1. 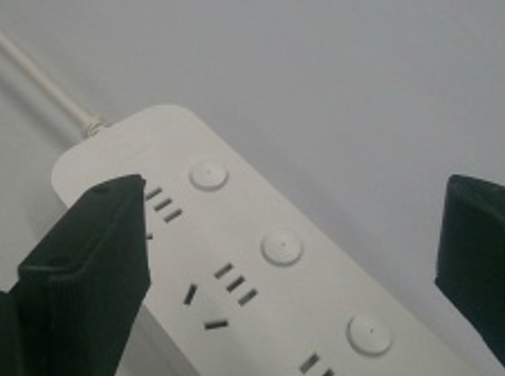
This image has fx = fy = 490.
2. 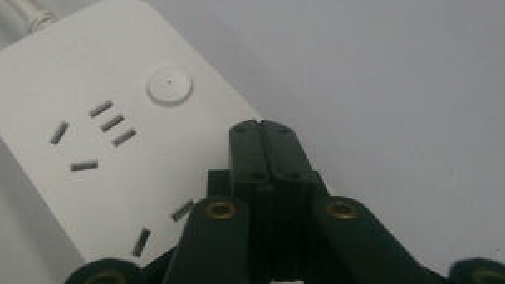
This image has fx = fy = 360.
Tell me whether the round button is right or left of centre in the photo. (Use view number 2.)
left
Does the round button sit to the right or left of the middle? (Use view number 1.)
right
